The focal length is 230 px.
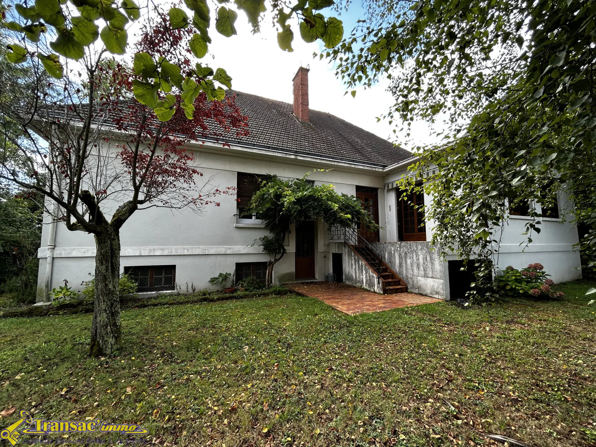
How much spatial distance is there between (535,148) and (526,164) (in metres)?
0.19

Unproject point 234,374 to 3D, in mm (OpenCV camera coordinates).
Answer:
(-811, 1929, 2977)

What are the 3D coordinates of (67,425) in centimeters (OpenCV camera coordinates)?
(-211, 185, 212)

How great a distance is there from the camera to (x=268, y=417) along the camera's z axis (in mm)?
2244

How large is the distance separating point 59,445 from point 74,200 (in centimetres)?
272

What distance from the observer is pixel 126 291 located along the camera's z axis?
20.6 feet

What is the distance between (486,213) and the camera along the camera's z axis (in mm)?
1911

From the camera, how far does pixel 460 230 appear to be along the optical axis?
2.86m

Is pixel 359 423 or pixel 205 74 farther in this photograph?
pixel 359 423

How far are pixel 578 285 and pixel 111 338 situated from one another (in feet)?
45.3

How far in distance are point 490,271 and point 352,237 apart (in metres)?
6.64

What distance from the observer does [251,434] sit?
2051 mm

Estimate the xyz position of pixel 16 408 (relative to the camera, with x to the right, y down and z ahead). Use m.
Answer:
(-2.82, 1.85, 2.32)

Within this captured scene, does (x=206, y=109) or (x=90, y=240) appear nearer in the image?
(x=206, y=109)

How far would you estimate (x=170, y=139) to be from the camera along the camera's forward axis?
4.18 m

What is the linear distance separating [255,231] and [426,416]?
7.09 m

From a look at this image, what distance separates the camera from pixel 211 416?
2.26m

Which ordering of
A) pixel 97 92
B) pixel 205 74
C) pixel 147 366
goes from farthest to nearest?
pixel 97 92 > pixel 147 366 > pixel 205 74

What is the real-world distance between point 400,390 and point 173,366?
9.48 ft

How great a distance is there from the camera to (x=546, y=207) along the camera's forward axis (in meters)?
4.44

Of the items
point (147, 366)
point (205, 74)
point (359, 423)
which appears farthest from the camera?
point (147, 366)

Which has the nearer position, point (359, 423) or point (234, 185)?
point (359, 423)

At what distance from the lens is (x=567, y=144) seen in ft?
5.78
